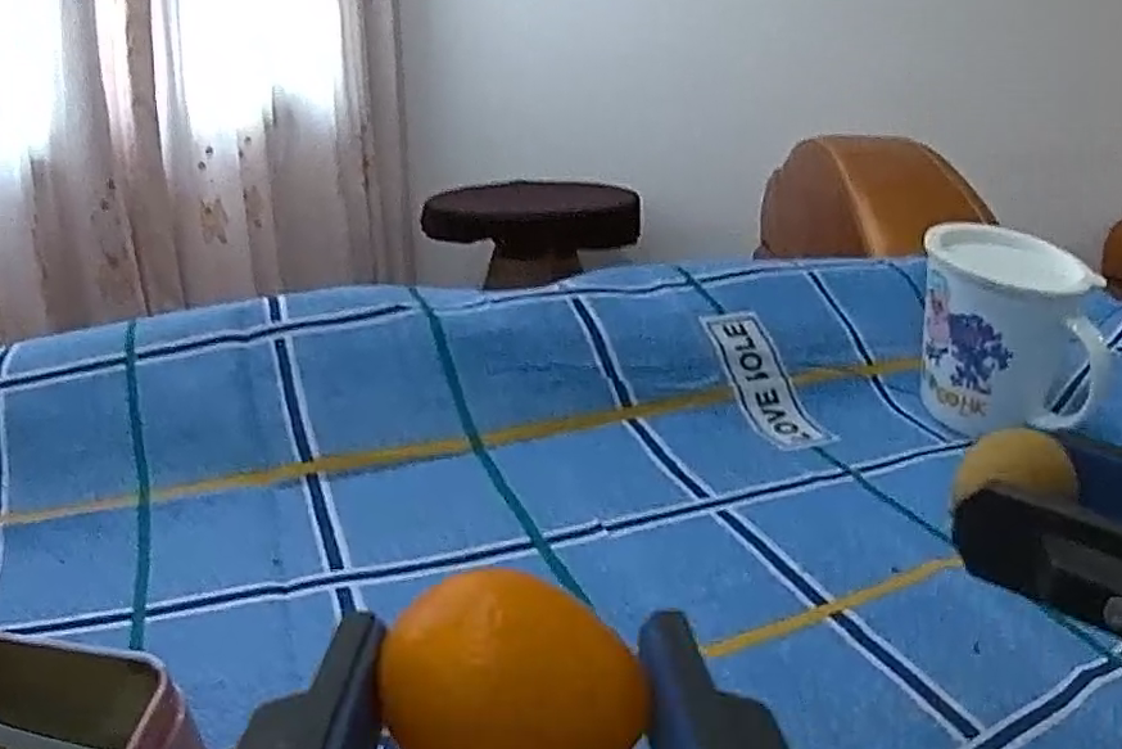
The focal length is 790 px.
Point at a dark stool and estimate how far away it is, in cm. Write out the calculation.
Pixel: (537, 226)
Edges: (426, 235), (638, 235)
Size in pixels = 638 - 426 = 212 px
Real size: about 56.6 cm
Distance = focal length * real size / size in pixels = 790 * 56.6 / 212 = 210.9 cm
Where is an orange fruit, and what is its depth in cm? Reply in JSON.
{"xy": [509, 690], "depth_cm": 9.7}
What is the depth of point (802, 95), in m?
2.168
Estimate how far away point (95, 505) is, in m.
0.318
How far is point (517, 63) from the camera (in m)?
2.313
